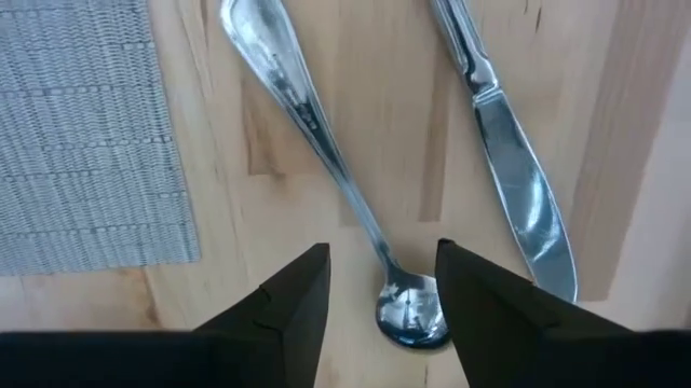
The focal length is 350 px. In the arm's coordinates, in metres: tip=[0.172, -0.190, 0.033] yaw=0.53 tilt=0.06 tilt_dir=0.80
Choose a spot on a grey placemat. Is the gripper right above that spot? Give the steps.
Grey placemat: at (97, 215)
Going straight down, the gripper lands at: (365, 206)
Gap right in the image ≈ -0.112 m
Gap up in the image ≈ -0.003 m
Image right, in the arm's axes = (cos(yaw), sin(yaw)) = (cos(0.53), sin(0.53)) = (0.863, 0.506)
Image up, in the arm's axes = (-sin(yaw), cos(yaw)) = (-0.506, 0.863)
Move = gap right · image right + gap up · image up = -0.112 · (0.863, 0.506) + (-0.003) · (-0.506, 0.863) = (-0.095, -0.059) m
Target = tip + move = (0.172, -0.190) + (-0.095, -0.059) = (0.077, -0.249) m
Distance to move = √((-0.095)² + (-0.059)²) = 0.112 m
Lined up (within 0.02 m)? 0.112 ≥ 0.02, so no
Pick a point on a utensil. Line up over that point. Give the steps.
Utensil: at (526, 195)
Going straight down, the gripper lands at: (365, 206)
Gap right in the image ≈ 0.068 m
Gap up in the image ≈ 0.004 m
Image right, in the arm's axes = (cos(yaw), sin(yaw)) = (cos(0.53), sin(0.53)) = (0.863, 0.506)
Image up, in the arm's axes = (-sin(yaw), cos(yaw)) = (-0.506, 0.863)
Move = gap right · image right + gap up · image up = 0.068 · (0.863, 0.506) + 0.004 · (-0.506, 0.863) = (0.057, 0.038) m
Target = tip + move = (0.172, -0.190) + (0.057, 0.038) = (0.229, -0.152) m
Distance to move = √(0.057² + 0.038²) = 0.069 m
Lined up to begin with (within 0.02 m)? 0.069 ≥ 0.02, so no
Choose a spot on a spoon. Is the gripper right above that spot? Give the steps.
Spoon: at (257, 26)
Going straight down, the gripper lands at: (365, 206)
Gap right in the image ≈ -0.040 m
Gap up in the image ≈ 0.069 m
Image right, in the arm's axes = (cos(yaw), sin(yaw)) = (cos(0.53), sin(0.53)) = (0.863, 0.506)
Image up, in the arm's axes = (-sin(yaw), cos(yaw)) = (-0.506, 0.863)
Move = gap right · image right + gap up · image up = -0.040 · (0.863, 0.506) + 0.069 · (-0.506, 0.863) = (-0.069, 0.039) m
Target = tip + move = (0.172, -0.190) + (-0.069, 0.039) = (0.103, -0.151) m
Distance to move = √((-0.069)² + 0.039²) = 0.079 m
Lined up (within 0.02 m)? 0.079 ≥ 0.02, so no
